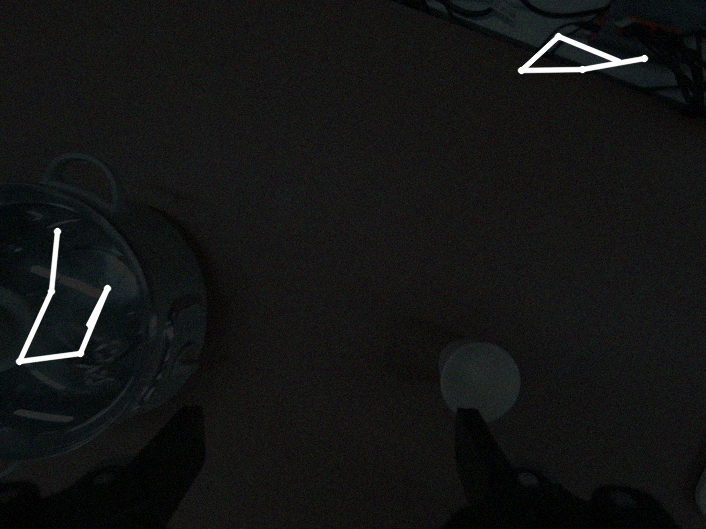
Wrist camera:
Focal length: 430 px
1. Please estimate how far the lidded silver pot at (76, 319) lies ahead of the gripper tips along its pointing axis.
The approach-axis offset between the TCP and the lidded silver pot at (76, 319) is 28.9 centimetres.
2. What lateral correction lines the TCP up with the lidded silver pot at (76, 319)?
I need to move sideways to line up with the lidded silver pot at (76, 319), and the move is 29.0 centimetres left.
